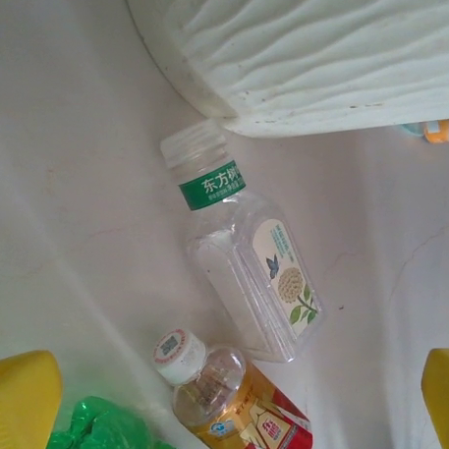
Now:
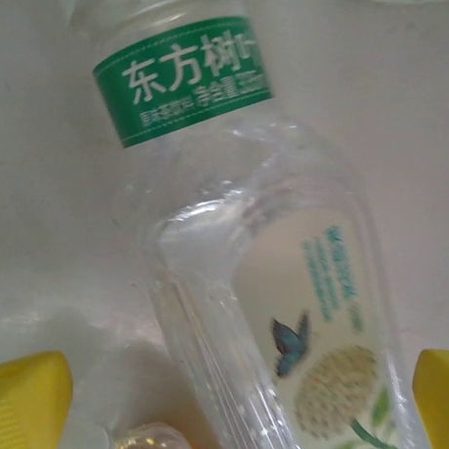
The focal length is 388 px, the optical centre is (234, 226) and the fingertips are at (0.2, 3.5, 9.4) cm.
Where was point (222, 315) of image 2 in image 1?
[250, 257]
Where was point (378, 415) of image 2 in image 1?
[306, 295]
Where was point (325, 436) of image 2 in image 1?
[290, 302]
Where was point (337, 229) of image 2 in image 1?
[279, 225]
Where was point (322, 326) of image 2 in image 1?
[281, 260]
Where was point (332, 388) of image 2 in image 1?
[288, 283]
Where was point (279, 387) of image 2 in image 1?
[272, 282]
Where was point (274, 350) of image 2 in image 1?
[268, 268]
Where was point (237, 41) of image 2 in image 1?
[235, 168]
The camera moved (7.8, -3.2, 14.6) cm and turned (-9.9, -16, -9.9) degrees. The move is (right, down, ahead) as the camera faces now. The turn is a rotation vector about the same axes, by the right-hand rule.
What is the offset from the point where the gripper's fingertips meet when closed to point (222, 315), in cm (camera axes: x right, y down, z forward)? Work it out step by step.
In image 1: (250, 257)
Lens distortion: small
With the camera's turn undone = (250, 257) rotated by (9.9, 16, 9.9) degrees = (362, 202)
Parallax in x = 362 - 222 = 140 px
Pixels from centre = 362 - 234 = 128 px
Depth = (focal length * move right - pixels from centre * move ahead) / parallax = (388 * 7.8 - 128 * 14.6) / 140 = (3026.4 - 1868.8) / 140 = 1157.6 / 140 = 8.3 cm
Right of the camera = (x - centre x) * depth / focal length = (222 - 234) * 8.3 / 388 = -0.3 cm
Down from the camera = (y - centre y) * depth / focal length = (315 - 226) * 8.3 / 388 = 1.9 cm
From the fingertips = (right, down, depth) - fingertips = (-0.3, 1.9, 8.3) - (0.2, 3.5, 9.4) = (-0.5, -1.6, -1.1) cm
Is that point where the fingertips would close? no
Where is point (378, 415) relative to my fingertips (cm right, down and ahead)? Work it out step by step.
In image 1: (306, 295)
Lens distortion: small
With the camera's turn undone = (306, 295) rotated by (9.9, 16, 9.9) degrees = (416, 252)
Parallax in y = 252 - 415 = -163 px
Pixels from centre = 252 - 226 = 26 px
Depth = (focal length * move down - pixels from centre * move ahead) / parallax = (388 * (-3.2) - 26 * 14.6) / (-163) = (-1241.6 - 379.6) / (-163) = -1621.2 / (-163) = 9.9 cm
Right of the camera = (x - centre x) * depth / focal length = (378 - 234) * 9.9 / 388 = 3.7 cm
Down from the camera = (y - centre y) * depth / focal length = (415 - 226) * 9.9 / 388 = 4.8 cm
From the fingertips = (right, down, depth) - fingertips = (3.7, 4.8, 9.9) - (0.2, 3.5, 9.4) = (3.5, 1.3, 0.5) cm
Is that point where the fingertips would close? maybe
